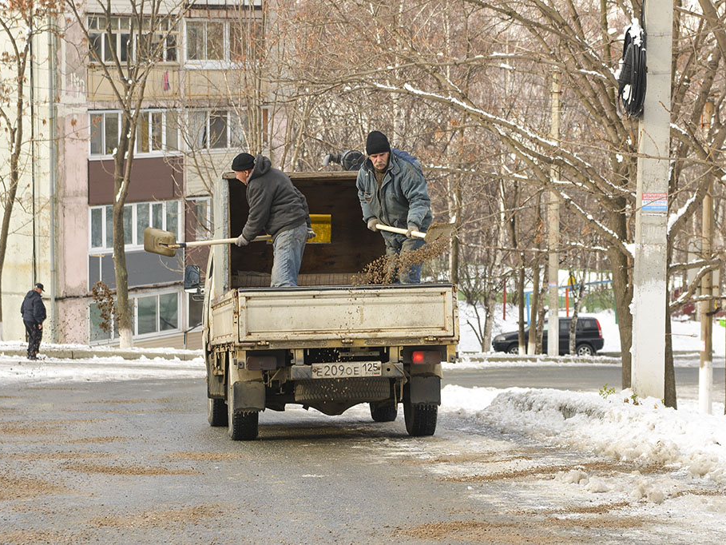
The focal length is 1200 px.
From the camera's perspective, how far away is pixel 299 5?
23.0 metres

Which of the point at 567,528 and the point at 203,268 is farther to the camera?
the point at 203,268

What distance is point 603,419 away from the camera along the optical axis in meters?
10.9

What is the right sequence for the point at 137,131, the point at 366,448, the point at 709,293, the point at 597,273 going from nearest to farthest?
the point at 366,448 → the point at 709,293 → the point at 137,131 → the point at 597,273

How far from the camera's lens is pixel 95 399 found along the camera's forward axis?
56.8 feet

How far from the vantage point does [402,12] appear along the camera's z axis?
15.5 meters

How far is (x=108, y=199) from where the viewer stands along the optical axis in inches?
1653

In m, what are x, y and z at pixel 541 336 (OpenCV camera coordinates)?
(7.48, 2.65, 50.28)

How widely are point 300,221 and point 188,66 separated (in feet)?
102

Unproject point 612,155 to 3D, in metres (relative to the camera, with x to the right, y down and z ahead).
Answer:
(3.49, -1.64, 16.86)

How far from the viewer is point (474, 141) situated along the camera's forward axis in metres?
27.8

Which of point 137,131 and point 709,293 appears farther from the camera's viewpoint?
point 137,131

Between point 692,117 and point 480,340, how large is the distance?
37.9 metres

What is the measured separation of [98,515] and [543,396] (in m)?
6.39

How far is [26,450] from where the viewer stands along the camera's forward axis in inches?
418

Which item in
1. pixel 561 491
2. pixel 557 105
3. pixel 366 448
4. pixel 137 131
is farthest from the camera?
pixel 137 131

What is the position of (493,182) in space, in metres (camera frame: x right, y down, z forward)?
(4.80, -3.32, 44.38)

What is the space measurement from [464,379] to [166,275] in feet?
63.3

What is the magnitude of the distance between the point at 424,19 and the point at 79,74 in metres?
21.8

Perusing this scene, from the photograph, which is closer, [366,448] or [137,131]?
[366,448]

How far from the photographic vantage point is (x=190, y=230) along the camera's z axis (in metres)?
45.7

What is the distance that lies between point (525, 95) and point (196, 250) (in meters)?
14.1

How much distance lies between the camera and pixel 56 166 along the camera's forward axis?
40313 millimetres
